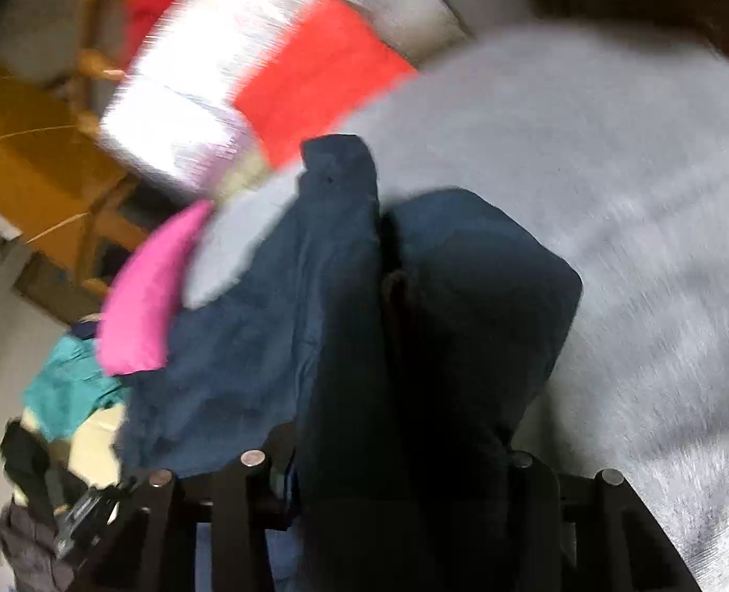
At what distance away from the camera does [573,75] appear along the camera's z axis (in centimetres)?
18.8

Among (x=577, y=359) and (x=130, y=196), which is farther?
(x=130, y=196)

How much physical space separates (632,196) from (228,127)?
0.986 metres

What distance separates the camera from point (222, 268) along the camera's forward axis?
566 mm

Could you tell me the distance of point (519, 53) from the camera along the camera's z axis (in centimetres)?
26.4

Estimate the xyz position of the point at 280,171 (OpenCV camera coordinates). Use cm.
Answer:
(-17.5, -25.9, 62.5)

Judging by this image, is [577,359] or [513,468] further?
[577,359]

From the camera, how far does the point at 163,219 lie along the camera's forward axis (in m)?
0.943

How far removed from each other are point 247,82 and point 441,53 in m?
0.506

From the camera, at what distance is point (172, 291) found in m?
0.584

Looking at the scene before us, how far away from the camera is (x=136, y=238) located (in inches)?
33.12

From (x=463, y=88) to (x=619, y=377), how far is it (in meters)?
0.347

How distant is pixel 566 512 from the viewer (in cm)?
5.6

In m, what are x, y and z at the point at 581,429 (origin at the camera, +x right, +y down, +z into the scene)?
(0.083, 0.051, 0.096)

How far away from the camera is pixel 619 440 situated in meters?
0.082

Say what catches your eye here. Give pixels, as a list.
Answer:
- jacket (323, 299)

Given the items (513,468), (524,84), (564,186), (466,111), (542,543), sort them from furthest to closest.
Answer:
(466,111) → (524,84) → (564,186) → (513,468) → (542,543)

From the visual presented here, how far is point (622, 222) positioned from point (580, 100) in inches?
5.17
